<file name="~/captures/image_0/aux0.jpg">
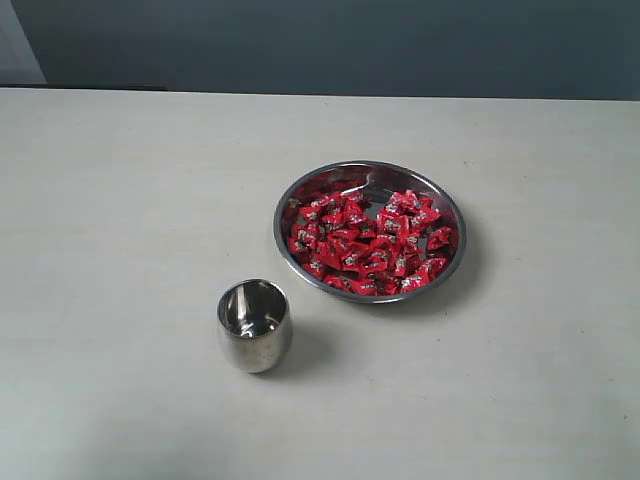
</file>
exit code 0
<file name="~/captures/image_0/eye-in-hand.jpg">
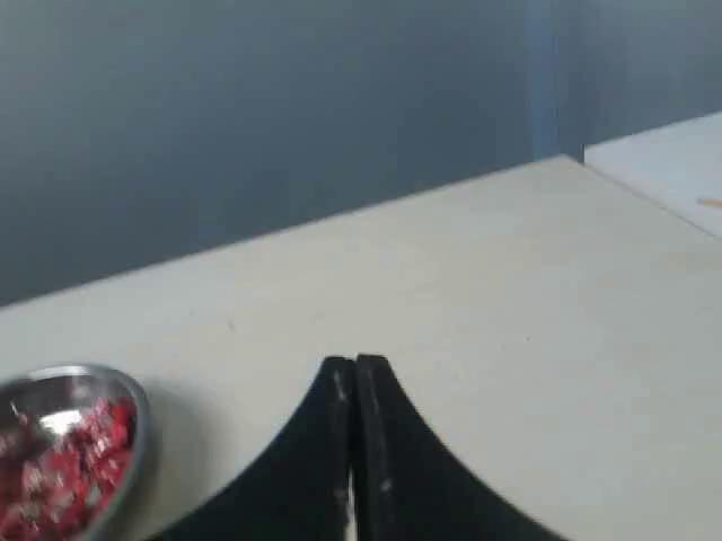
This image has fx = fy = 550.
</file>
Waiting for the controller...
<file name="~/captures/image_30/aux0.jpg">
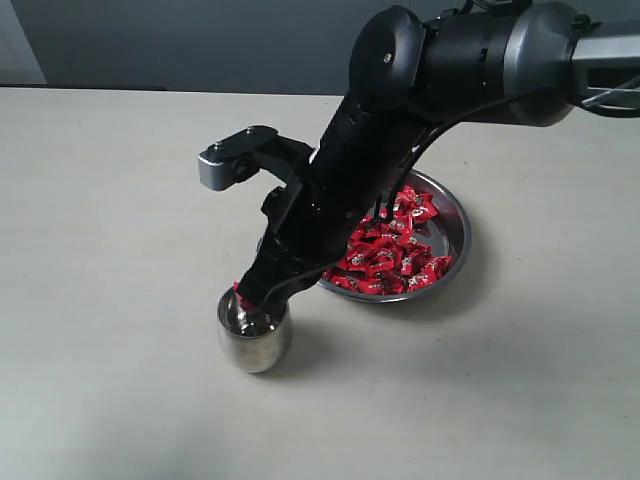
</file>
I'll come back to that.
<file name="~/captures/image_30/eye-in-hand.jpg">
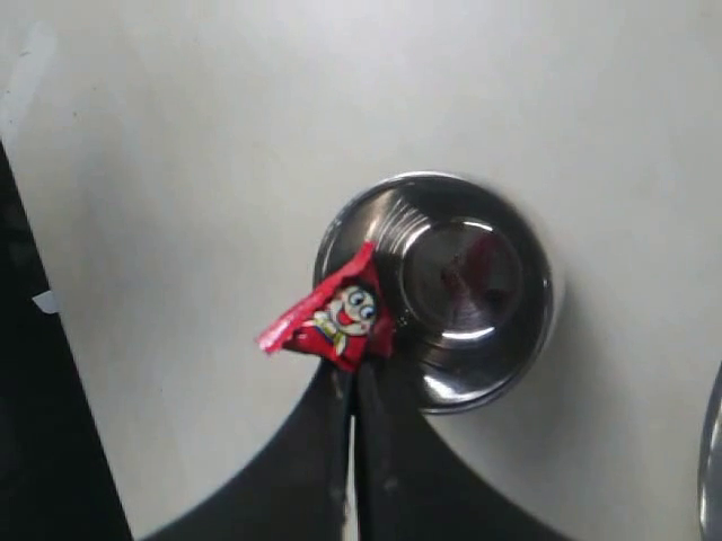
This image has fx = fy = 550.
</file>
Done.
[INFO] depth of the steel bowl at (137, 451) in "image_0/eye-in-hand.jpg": 33.9 cm
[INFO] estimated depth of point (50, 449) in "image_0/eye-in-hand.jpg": 40.9 cm
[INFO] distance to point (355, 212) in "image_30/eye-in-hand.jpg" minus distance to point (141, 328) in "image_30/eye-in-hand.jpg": -11.6 cm
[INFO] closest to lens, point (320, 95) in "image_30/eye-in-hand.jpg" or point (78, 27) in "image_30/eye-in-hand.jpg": Point (320, 95) in "image_30/eye-in-hand.jpg"
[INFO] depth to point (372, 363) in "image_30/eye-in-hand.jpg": 11.0 cm
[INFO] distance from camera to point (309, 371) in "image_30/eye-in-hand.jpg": 24.5 cm
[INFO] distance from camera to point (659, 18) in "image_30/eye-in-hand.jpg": 19.9 cm
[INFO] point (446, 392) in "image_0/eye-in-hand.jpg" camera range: 38.1 cm
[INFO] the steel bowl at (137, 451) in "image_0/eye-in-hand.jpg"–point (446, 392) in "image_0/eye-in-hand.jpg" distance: 20.0 cm
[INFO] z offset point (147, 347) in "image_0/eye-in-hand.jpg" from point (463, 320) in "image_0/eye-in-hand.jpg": 7.1 cm
